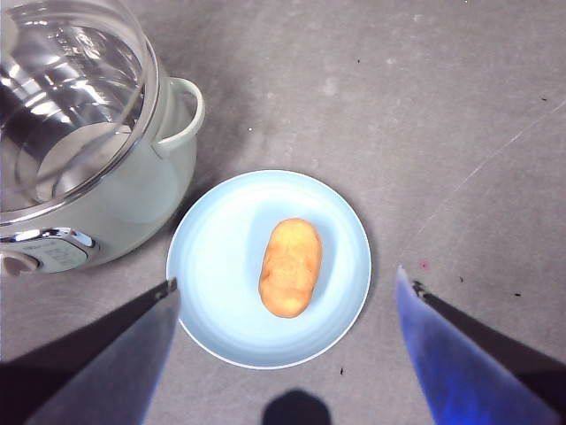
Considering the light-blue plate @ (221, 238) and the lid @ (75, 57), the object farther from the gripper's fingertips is the lid.
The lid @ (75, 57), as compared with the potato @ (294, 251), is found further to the left in the image.
